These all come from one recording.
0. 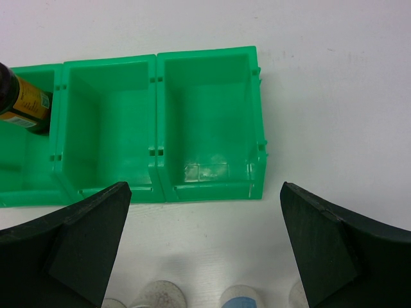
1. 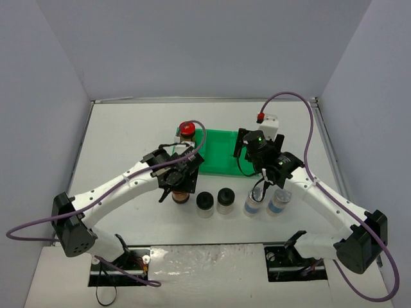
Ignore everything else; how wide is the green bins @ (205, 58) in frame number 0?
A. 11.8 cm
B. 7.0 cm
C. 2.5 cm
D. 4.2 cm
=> A
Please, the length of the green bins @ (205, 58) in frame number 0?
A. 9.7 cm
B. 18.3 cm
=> B
